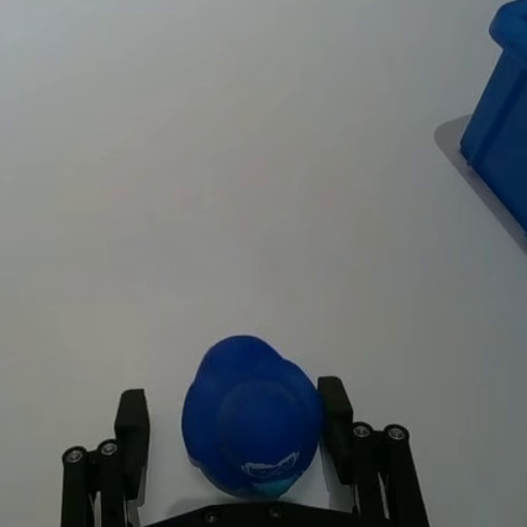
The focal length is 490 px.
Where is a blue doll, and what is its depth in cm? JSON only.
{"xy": [252, 432], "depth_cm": 13.9}
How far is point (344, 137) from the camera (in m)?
0.265
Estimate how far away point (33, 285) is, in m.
0.214
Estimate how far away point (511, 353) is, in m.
0.194
